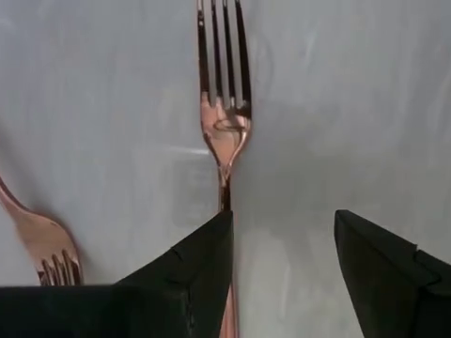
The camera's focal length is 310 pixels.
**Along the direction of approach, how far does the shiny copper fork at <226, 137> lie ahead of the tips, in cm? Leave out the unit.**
3.7

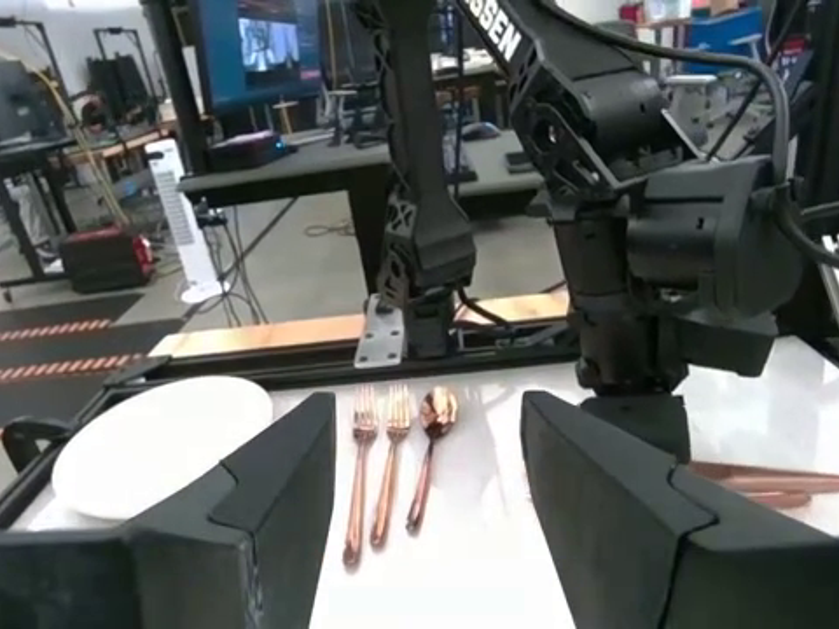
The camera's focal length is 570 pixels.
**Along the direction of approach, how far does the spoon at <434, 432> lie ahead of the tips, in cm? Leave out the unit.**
33.9

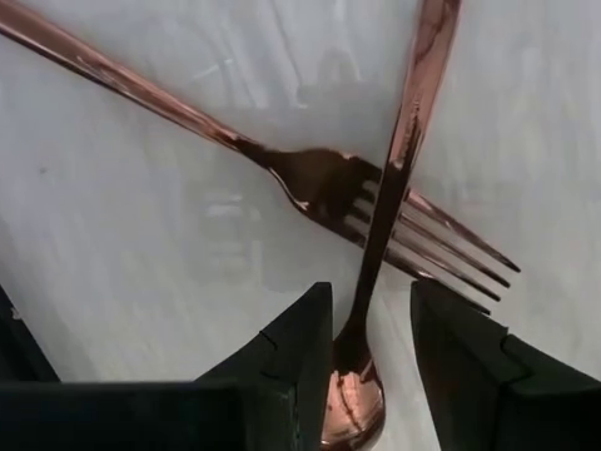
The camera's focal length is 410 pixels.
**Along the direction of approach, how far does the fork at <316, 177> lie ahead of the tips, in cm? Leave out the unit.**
1.9

